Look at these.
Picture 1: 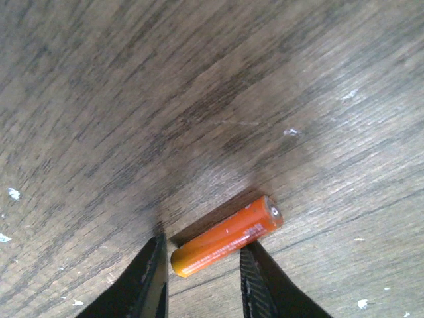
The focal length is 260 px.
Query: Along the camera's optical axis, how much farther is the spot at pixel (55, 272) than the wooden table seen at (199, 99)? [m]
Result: 0.049m
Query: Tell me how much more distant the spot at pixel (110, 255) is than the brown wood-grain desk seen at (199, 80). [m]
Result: 0.043m
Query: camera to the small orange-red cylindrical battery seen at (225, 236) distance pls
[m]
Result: 0.084m
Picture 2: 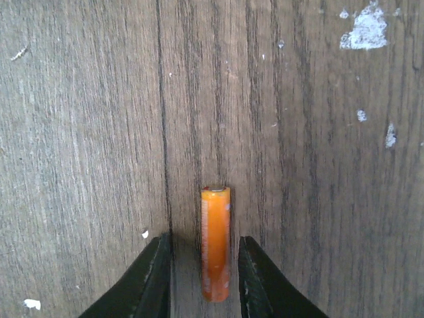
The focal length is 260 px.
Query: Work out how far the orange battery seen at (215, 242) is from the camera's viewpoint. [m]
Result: 0.095m
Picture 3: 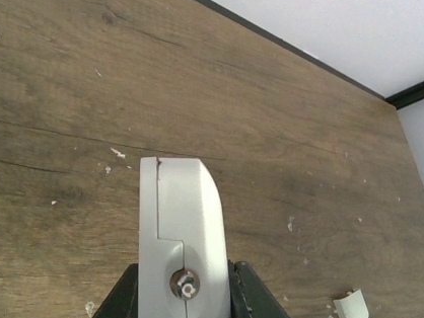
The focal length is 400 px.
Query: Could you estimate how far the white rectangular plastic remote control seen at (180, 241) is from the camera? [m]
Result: 0.074m
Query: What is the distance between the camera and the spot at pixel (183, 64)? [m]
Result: 0.442m
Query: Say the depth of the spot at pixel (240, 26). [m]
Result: 0.559m
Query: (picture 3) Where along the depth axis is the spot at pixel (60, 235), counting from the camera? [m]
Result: 0.276m
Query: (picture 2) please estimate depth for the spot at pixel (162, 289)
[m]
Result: 0.080m
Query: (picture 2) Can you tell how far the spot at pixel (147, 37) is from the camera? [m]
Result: 0.088m
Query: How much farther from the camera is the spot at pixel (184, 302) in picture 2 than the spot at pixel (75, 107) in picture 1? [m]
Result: 0.037m
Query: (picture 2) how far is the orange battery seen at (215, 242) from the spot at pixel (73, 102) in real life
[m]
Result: 0.070m
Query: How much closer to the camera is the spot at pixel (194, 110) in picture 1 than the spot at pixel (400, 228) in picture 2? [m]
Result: 0.047m
